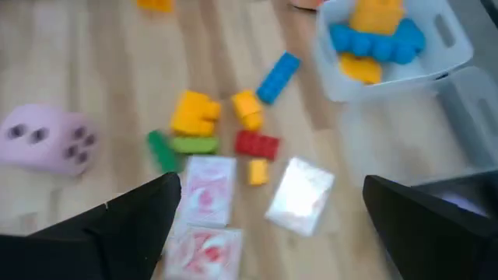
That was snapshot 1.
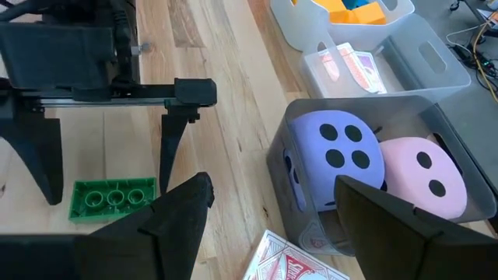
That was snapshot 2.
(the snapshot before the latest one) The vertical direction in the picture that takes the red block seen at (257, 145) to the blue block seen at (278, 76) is up.
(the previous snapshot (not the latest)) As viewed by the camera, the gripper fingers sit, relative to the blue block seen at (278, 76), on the left.
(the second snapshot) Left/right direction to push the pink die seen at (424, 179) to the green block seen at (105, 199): left.
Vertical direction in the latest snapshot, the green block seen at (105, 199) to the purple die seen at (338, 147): up.
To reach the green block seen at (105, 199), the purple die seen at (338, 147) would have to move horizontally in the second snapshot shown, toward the left.
